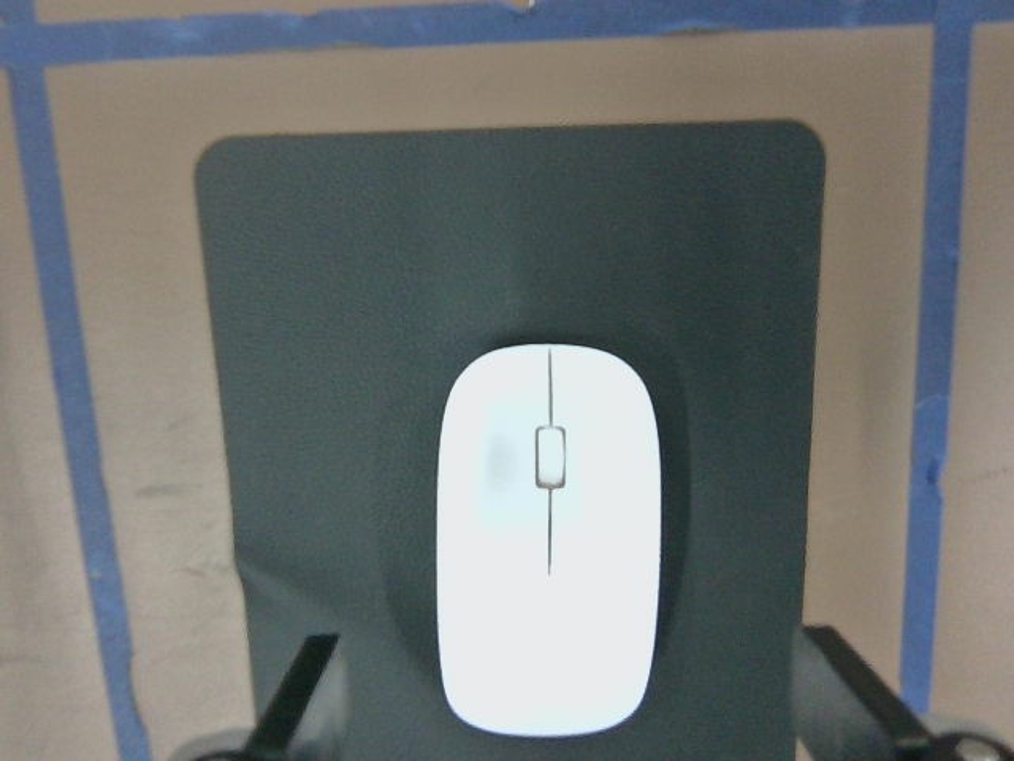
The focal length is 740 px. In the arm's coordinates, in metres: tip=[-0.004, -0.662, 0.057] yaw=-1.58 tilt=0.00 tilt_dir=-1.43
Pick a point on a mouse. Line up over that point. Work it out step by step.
Mouse: pixel (547, 460)
Going straight down, the gripper lands at: (555, 589)
Offset right in the picture: about -0.001 m
Offset up in the picture: about 0.034 m
Picture right, in the arm's axes = (cos(yaw), sin(yaw)) = (cos(-1.58), sin(-1.58)) = (-0.009, -1.000)
Picture up, in the arm's axes = (-sin(yaw), cos(yaw)) = (1.000, -0.009)
Move = offset right * picture right + offset up * picture up = -0.001 * (-0.009, -1.000) + 0.034 * (1.000, -0.009) = (0.034, 0.001) m
Target = tip + move = (-0.004, -0.662) + (0.034, 0.001) = (0.030, -0.661) m
Length of the move = sqrt(0.034^2 + 0.001^2) = 0.034 m
Lined up before moving (within 0.02 m)? 0.034 >= 0.02, so no
